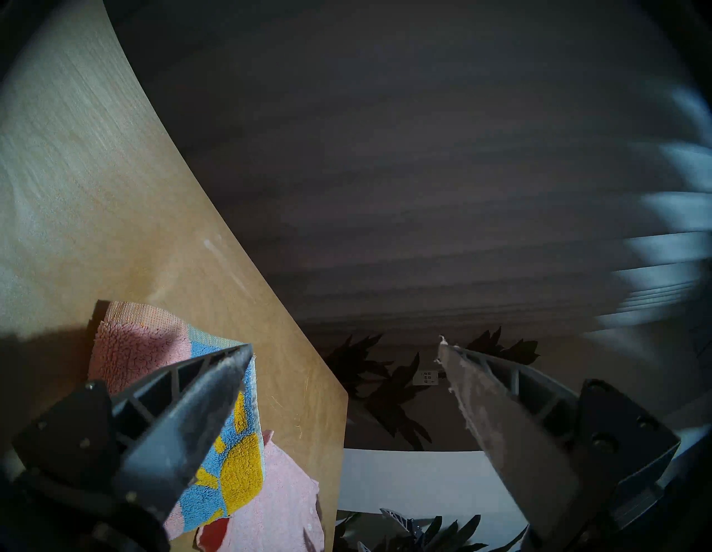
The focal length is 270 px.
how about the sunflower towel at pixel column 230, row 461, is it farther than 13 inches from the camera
no
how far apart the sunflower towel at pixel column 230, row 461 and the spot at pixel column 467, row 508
35.3 inches
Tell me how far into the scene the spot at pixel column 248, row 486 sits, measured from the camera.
8.8 inches
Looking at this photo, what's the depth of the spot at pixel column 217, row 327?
12.1 inches
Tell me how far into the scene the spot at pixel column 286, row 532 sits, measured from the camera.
14.5 inches
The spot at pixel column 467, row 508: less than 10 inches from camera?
no
